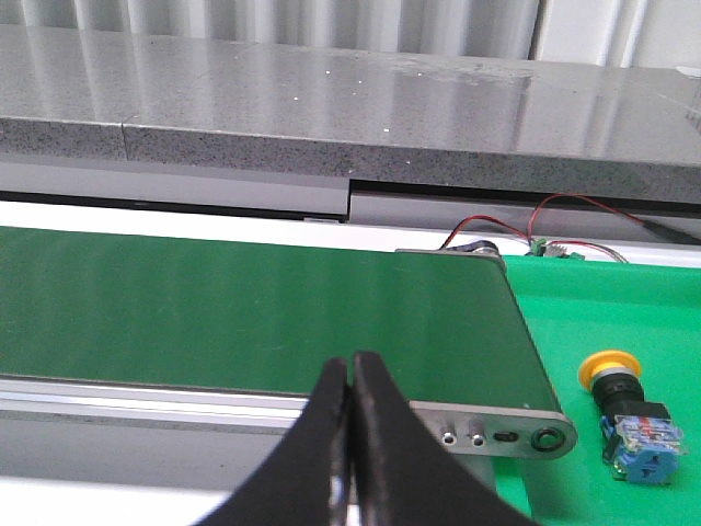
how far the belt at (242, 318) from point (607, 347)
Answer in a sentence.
The real-world distance between the belt at (242, 318) and point (607, 347) is approximately 26.0 centimetres.
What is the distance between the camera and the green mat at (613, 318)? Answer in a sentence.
Seen from the camera, the green mat at (613, 318) lies at a depth of 41.8 centimetres.
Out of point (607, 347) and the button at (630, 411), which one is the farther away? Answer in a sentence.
Comparing how far point (607, 347) and the button at (630, 411) are from the camera, the farther is point (607, 347).
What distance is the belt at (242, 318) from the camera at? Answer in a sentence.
Looking through the camera, the belt at (242, 318) is about 30.9 centimetres away.
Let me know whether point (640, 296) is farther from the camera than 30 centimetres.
Yes.
